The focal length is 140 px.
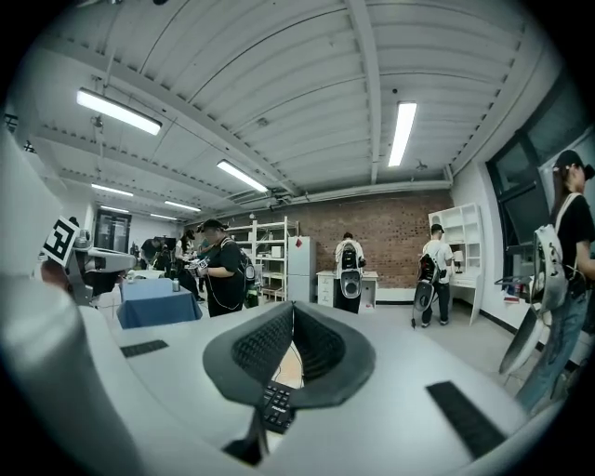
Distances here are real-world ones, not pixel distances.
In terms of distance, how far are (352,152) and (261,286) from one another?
3439mm

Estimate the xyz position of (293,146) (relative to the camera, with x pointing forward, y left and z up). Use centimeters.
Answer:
(211.5, 4.6, 143.9)

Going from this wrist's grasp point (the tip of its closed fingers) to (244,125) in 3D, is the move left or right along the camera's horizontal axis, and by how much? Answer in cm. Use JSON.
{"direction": "left", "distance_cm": 70.7}

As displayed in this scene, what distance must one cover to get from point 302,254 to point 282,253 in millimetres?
547

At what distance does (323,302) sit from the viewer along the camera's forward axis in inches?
107.04

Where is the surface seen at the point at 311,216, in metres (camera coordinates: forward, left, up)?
(3.668, -0.416, 0.448)

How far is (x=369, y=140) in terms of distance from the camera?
6.066 feet

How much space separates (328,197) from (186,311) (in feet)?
10.728

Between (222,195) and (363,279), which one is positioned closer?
(363,279)

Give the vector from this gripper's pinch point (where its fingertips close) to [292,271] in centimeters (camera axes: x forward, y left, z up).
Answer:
(296.0, 7.7, -81.6)

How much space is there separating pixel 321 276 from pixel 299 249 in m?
0.736

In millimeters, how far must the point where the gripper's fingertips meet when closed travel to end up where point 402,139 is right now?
2167

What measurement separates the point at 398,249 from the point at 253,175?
3631mm

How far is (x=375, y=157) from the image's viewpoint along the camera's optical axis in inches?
77.38

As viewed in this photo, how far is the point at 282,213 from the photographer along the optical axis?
13.423 ft

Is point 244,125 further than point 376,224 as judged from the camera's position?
No

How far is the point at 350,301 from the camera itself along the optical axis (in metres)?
2.175

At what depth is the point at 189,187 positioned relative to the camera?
3.266 meters

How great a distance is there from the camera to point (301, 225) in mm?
3765

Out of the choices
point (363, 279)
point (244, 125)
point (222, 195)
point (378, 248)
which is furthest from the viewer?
point (222, 195)

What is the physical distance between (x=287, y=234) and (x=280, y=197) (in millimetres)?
1072

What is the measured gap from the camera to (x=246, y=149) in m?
2.025

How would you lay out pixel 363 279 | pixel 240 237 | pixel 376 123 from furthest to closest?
pixel 240 237
pixel 363 279
pixel 376 123

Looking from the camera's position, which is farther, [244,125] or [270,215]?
[270,215]

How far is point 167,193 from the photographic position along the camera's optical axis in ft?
11.349

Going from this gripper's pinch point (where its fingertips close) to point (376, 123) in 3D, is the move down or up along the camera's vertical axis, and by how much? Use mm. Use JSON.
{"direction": "up", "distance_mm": 1385}

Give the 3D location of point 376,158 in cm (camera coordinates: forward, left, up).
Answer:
(198.4, -134.3, 123.9)
